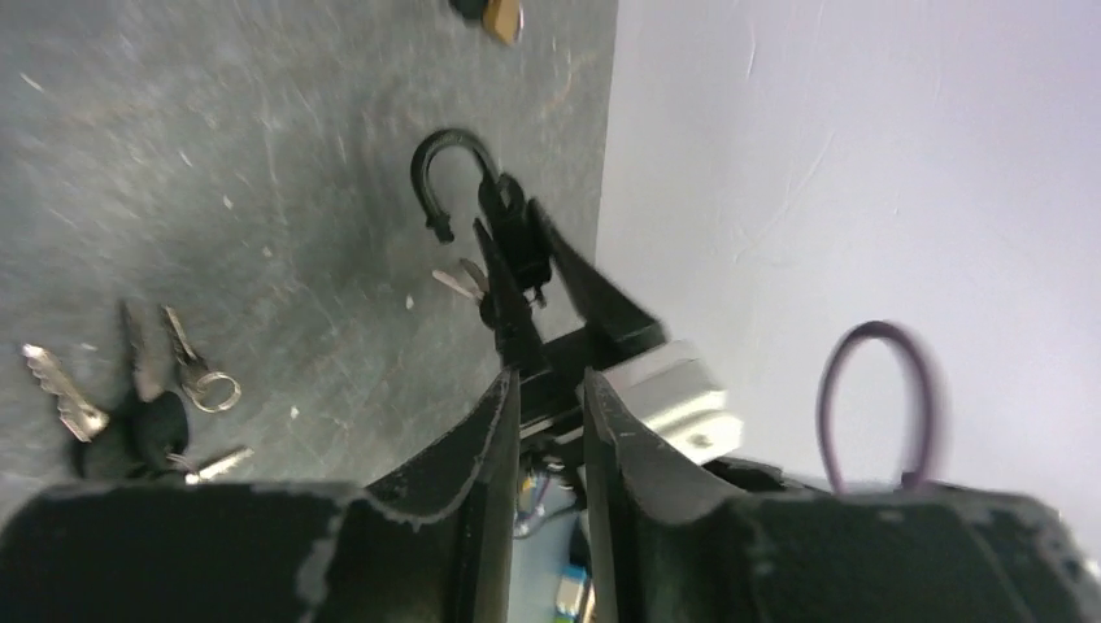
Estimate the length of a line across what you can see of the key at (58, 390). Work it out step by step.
Physical span: about 3.1 cm
Opposite edges: (22, 350), (98, 434)
Span in pixels = sqrt((98 - 22)^2 + (434 - 350)^2) = 113 px
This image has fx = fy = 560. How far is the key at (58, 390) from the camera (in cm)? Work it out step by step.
Depth = focal length * physical span / span in pixels = 560 * 3.1 / 113 = 15.4 cm
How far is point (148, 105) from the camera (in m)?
0.165
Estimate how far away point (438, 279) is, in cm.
34.7
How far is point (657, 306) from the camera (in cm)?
81.2
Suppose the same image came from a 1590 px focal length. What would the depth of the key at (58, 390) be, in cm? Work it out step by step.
Depth = focal length * physical span / span in pixels = 1590 * 3.1 / 113 = 43.6 cm
